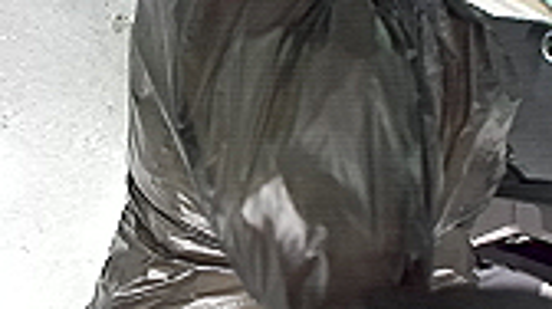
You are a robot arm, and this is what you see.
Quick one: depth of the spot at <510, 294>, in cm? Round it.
9
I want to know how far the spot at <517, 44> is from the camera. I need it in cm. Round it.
55
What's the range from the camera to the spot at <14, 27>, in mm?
584
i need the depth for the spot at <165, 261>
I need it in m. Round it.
0.15
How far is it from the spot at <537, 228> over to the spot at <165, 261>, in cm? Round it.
31
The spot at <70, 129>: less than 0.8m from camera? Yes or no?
Yes.
